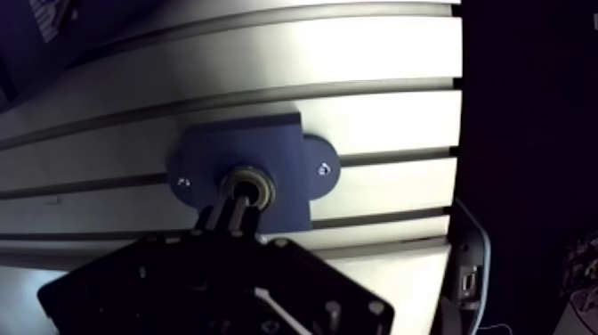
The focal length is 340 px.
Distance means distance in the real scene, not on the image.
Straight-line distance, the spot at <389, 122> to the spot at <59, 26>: 234 millimetres.
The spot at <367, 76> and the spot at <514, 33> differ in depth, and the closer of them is the spot at <367, 76>.
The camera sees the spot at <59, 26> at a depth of 172 millimetres.
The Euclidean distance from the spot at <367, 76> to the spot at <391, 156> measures 61 millimetres.
